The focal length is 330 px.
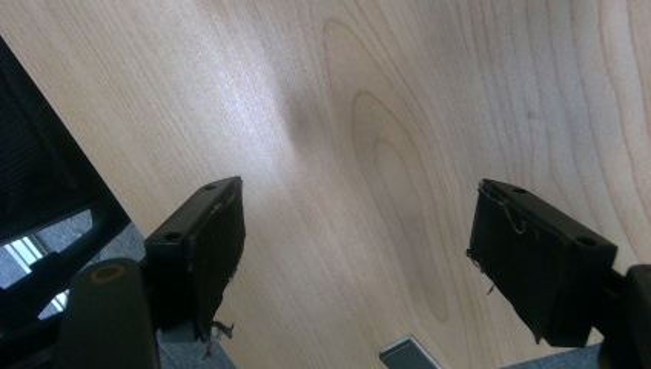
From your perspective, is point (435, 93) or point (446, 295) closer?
point (435, 93)

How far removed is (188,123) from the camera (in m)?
0.14

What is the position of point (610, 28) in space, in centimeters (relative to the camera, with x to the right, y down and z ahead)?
(10.6, -5.8, 12.3)

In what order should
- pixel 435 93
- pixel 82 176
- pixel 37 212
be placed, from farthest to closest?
1. pixel 37 212
2. pixel 82 176
3. pixel 435 93

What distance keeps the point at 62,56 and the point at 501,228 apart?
6.88 inches

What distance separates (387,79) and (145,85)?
10.1 centimetres

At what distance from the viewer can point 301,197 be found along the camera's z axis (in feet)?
0.51

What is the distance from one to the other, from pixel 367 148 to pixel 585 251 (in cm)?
9.1

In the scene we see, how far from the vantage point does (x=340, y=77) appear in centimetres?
13.4

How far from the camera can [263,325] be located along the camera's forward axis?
0.594 ft

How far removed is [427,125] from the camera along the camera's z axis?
14.0cm

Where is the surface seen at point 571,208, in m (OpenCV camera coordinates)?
(0.111, 0.011, 0.149)

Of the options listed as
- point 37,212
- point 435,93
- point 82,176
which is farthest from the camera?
point 37,212

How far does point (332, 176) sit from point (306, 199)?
1.6cm

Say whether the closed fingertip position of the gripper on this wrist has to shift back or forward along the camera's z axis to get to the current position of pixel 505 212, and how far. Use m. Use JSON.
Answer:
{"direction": "back", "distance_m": 0.026}

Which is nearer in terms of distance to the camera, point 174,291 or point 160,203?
point 174,291

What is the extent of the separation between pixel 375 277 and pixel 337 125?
0.259ft

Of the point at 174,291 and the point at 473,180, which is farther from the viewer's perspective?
the point at 473,180

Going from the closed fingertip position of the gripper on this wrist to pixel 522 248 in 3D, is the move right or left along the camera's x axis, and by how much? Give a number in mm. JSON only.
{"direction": "right", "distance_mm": 39}

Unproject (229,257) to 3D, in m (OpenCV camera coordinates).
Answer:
(-0.026, 0.020, 0.090)

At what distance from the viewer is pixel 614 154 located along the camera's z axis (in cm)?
14.0

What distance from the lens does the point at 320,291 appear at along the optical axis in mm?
172

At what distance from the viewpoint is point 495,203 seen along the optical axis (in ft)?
0.30

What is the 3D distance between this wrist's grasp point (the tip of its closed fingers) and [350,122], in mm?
43

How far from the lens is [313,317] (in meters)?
0.18

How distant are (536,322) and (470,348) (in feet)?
0.41

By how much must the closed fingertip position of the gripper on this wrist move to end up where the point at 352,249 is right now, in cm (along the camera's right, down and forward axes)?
(0.5, 2.5, 5.0)
